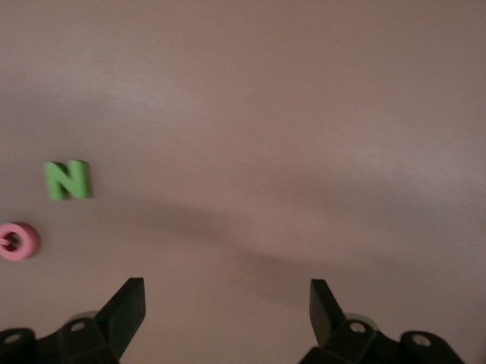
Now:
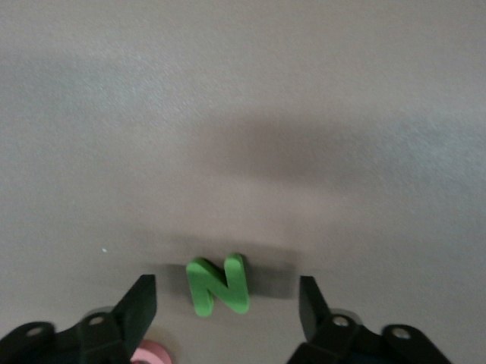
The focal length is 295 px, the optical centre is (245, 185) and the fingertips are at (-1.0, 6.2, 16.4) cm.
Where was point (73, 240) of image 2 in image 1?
out of view
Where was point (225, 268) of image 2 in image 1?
[70, 166]
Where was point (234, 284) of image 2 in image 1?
[76, 177]
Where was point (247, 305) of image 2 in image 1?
[85, 192]
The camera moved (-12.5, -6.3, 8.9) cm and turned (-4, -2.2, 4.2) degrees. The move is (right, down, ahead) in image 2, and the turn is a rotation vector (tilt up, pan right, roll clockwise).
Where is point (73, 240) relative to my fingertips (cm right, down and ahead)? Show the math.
Match in image 1: out of view, so can't triangulate
Depth by eye ≈ 16.3 cm
Right of the camera = (x − centre x) × depth ÷ focal length = (73 − 245) × 16.3 ÷ 295 = -9.5 cm
Down from the camera = (y − centre y) × depth ÷ focal length = (240 − 185) × 16.3 ÷ 295 = 3.0 cm
Offset = (right, down, depth) − fingertips = (-9.5, 3.0, 16.3) − (-1.0, 6.2, 16.4) = (-8.5, -3.2, -0.1) cm
Between the fingers? no
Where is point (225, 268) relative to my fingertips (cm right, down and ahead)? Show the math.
Match in image 1: (70, 166)
Lens distortion: small
With the camera's turn undone = (70, 166) rotated by (4, 2.2, -4.2) degrees = (82, 158)
Disparity in x = 82 − 225 = -143 px
Pixels from centre = 82 − 245 = -163 px
Depth = (focal length × move right − pixels from centre × move ahead) ÷ disparity = (295 × (-12.5) − (-163) × 8.9) ÷ (-143) = (-3687.5 − (-1450.7)) ÷ (-143) = -2236.8 ÷ (-143) = 15.6 cm
Right of the camera = (x − centre x) × depth ÷ focal length = (225 − 245) × 15.6 ÷ 295 = -1.1 cm
Down from the camera = (y − centre y) × depth ÷ focal length = (268 − 185) × 15.6 ÷ 295 = 4.4 cm
Offset = (right, down, depth) − fingertips = (-1.1, 4.4, 15.6) − (-1.0, 6.2, 16.4) = (-0.1, -1.8, -0.8) cm
Between the fingers? no
